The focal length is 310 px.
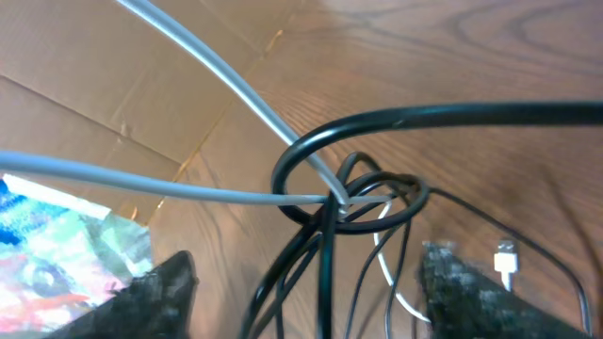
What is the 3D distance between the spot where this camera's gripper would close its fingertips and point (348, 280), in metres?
0.28

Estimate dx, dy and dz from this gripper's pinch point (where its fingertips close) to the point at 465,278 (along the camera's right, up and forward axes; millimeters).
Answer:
(40, 8, -22)

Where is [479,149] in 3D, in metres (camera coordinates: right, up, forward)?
(0.185, 0.019, 0.312)

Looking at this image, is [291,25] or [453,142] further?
[291,25]

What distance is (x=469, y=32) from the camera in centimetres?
38.9

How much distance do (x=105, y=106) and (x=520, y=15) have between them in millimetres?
808

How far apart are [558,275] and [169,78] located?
801 millimetres

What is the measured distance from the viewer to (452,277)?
0.252 feet

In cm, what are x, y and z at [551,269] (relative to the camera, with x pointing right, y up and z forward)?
(19.3, -7.8, 23.1)

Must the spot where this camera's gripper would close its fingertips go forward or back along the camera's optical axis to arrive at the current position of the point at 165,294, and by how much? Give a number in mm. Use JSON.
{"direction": "back", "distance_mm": 18}

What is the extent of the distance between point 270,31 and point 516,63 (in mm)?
636

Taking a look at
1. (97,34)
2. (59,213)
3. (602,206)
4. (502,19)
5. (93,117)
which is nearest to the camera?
(602,206)

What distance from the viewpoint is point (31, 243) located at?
2.611 feet

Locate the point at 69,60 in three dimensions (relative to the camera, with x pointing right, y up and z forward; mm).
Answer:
(-496, 232, 654)

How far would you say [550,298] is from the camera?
0.22 m

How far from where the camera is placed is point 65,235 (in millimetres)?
826

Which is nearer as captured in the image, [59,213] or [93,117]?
[93,117]

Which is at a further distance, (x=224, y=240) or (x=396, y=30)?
(x=224, y=240)

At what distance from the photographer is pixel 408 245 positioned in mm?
317

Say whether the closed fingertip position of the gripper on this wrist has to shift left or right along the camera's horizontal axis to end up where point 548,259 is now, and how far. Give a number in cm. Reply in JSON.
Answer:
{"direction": "right", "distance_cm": 19.3}

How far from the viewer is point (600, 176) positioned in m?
0.24

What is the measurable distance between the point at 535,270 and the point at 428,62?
286 millimetres

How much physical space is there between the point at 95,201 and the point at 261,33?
628 millimetres

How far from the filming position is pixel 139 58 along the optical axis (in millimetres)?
711

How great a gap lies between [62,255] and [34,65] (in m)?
0.52

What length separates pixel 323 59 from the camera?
0.61 metres

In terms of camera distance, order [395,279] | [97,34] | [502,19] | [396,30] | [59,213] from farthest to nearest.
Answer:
[59,213] → [97,34] → [396,30] → [502,19] → [395,279]
